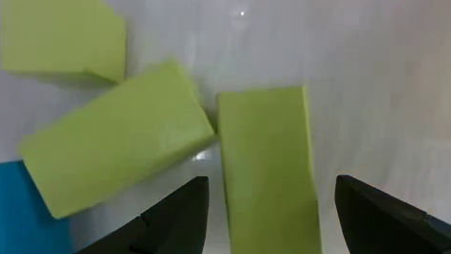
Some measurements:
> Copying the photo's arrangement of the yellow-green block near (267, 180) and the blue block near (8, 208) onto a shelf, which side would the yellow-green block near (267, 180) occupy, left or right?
right
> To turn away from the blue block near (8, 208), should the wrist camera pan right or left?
right
